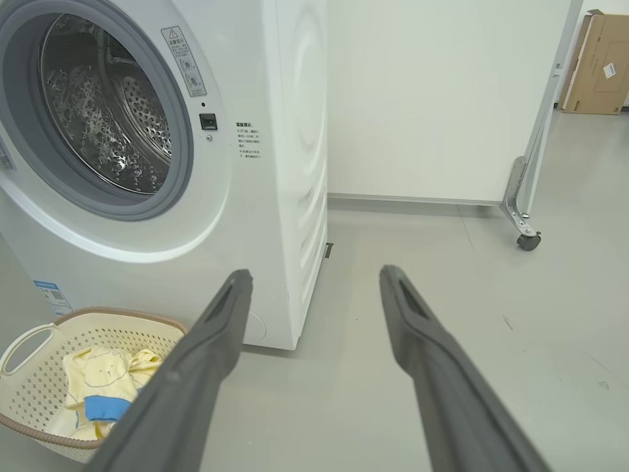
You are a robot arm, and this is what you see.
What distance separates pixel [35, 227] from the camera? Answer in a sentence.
As far as I can tell, pixel [35, 227] is 58.9 cm from the camera.

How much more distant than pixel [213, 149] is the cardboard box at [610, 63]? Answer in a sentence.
Taking pixel [213, 149] as the reference, the cardboard box at [610, 63] is farther away by 175.4 cm.

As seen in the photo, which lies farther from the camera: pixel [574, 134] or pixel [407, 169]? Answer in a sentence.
Between pixel [574, 134] and pixel [407, 169], the more distant from the lens is pixel [574, 134].

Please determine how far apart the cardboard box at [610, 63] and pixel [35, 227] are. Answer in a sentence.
Measured in 3D, the distance from the cardboard box at [610, 63] to pixel [35, 227] is 328.3 cm.

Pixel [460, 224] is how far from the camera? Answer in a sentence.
Pixel [460, 224] sits 108.0 cm from the camera.

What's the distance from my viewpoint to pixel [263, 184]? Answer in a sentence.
The camera's distance to pixel [263, 184] comes out to 44.9 cm.

